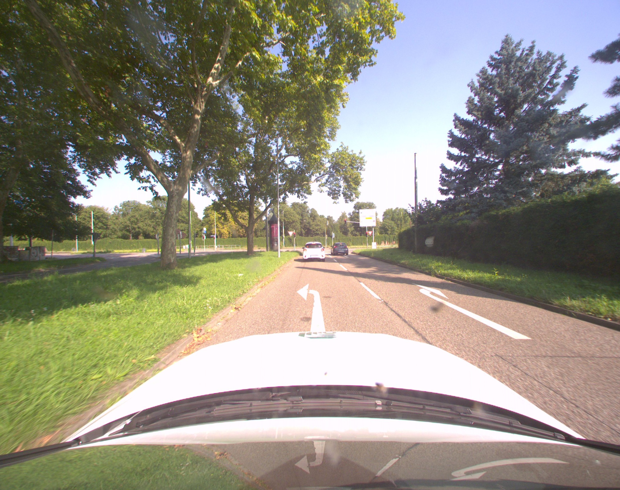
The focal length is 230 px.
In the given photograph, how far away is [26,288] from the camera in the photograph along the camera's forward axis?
22.7 feet

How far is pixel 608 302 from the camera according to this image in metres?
4.44

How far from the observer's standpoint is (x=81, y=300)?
4983mm

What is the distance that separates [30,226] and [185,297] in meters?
29.5

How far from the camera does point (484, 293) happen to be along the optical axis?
656 cm

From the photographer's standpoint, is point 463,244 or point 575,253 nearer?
point 575,253

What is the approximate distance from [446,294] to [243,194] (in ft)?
66.3

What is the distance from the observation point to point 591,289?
590cm

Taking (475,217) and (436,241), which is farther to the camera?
(436,241)

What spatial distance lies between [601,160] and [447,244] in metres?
8.03

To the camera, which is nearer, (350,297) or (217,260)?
(350,297)

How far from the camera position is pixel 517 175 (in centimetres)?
1340

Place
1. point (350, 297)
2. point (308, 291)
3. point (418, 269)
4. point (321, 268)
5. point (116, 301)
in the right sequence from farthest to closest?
point (321, 268)
point (418, 269)
point (308, 291)
point (350, 297)
point (116, 301)

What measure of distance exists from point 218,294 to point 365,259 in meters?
15.4

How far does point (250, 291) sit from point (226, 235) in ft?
211

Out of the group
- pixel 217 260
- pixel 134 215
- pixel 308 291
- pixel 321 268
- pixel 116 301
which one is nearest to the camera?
pixel 116 301

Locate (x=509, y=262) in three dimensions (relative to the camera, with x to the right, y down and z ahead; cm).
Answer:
(921, 87, 1092)

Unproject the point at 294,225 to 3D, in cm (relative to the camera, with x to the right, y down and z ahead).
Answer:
(-576, -513, 6851)

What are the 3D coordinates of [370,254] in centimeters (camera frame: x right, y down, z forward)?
(549, 103, 2282)

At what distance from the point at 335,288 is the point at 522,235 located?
8.51 metres

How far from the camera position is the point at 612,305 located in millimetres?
4394

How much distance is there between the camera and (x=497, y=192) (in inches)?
533

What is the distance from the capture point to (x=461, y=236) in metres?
14.5
